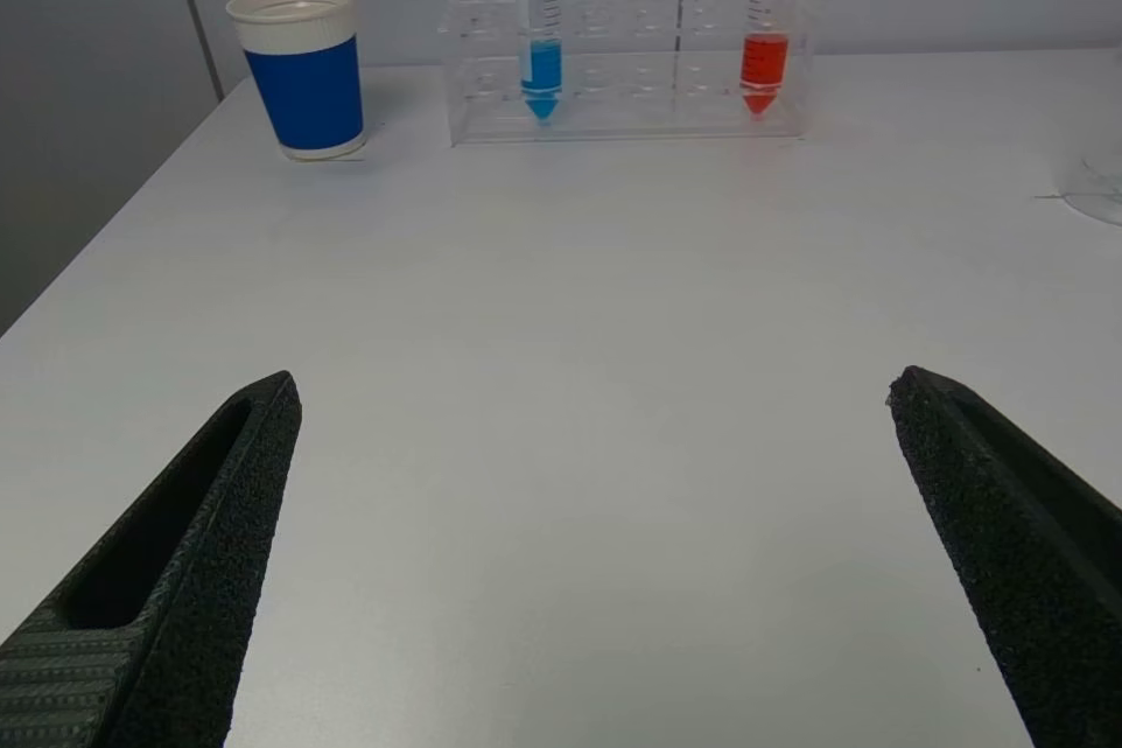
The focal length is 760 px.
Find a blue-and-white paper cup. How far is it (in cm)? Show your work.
Position in the image: (316, 106)
Edges: (256, 81), (358, 73)
Size in the image = √((358 − 256)² + (81 − 73)²) = 102 px
Real size ≈ 6.3 cm
Depth = focal length × real size ÷ size in the image = 760 × 6.3 ÷ 102 = 46.9 cm
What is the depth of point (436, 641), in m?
0.236
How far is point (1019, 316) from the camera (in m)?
0.346
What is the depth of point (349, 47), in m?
0.466
